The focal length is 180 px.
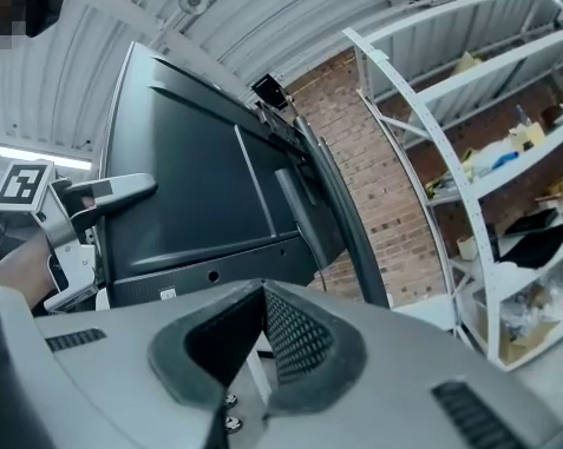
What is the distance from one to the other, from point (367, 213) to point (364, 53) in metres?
1.032

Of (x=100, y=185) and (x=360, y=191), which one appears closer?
(x=100, y=185)

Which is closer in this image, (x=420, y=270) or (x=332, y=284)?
(x=420, y=270)

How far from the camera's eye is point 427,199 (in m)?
0.982

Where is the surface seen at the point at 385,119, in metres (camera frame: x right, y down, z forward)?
(0.699, -0.656, 0.965)

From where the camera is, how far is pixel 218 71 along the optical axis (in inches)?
50.05

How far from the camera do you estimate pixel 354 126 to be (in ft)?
4.040

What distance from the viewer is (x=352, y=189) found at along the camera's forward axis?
129.3 centimetres

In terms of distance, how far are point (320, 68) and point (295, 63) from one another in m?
0.244

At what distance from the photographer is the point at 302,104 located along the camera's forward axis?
1.408 meters

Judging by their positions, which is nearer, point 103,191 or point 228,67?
point 103,191

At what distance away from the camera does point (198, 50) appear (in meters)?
1.008

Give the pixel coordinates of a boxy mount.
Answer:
(296, 198)

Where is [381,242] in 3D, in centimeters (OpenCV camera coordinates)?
(71.6, 14.0, 121.8)

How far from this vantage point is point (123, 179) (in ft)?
0.470

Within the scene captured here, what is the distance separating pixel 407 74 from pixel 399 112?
286mm

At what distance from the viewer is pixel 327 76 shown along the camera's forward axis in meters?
1.269

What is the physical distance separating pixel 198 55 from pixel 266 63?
2.434ft
